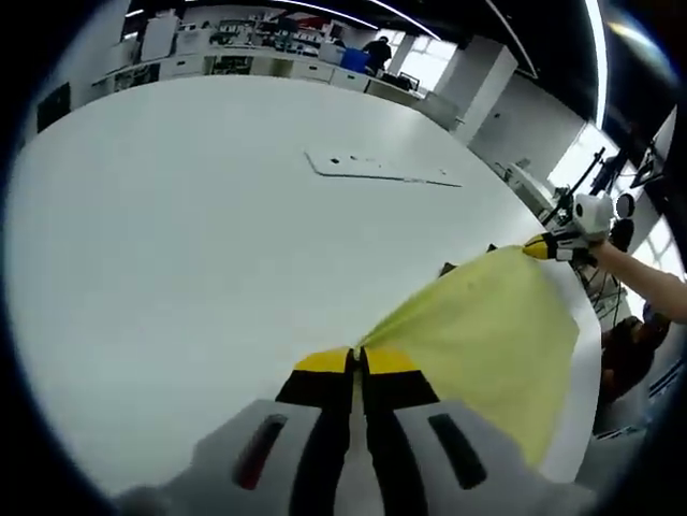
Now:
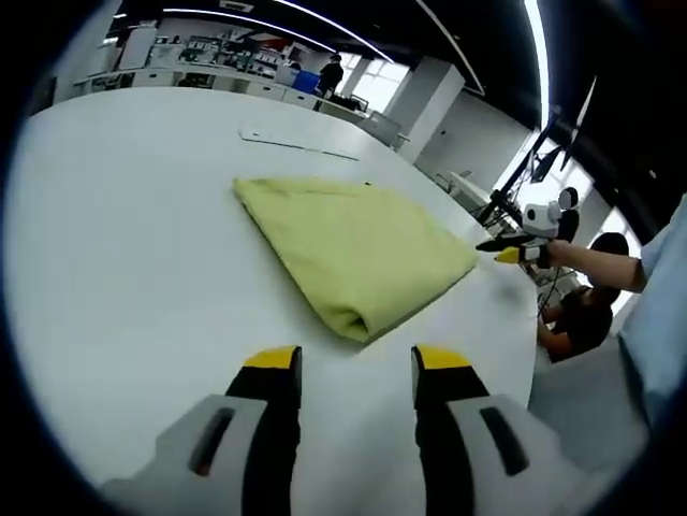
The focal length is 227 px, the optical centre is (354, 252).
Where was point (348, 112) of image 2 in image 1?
[402, 92]
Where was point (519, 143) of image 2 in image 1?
[573, 133]
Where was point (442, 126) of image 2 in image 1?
[496, 109]
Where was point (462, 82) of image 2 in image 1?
[514, 64]
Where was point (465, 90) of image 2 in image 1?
[517, 73]
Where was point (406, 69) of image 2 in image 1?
[454, 47]
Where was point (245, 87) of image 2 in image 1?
[288, 68]
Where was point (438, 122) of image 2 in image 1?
[492, 104]
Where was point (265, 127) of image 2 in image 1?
[341, 138]
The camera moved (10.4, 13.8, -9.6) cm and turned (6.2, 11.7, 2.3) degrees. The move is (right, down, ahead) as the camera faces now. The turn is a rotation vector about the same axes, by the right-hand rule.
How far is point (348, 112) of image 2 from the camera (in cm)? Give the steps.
In image 1: (402, 92)
Lens distortion: too large to triangulate
Depth by eye ≈ 240.9 cm
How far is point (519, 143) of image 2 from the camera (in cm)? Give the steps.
In image 1: (573, 133)
Lens distortion: too large to triangulate
Depth by eye ≈ 328.6 cm
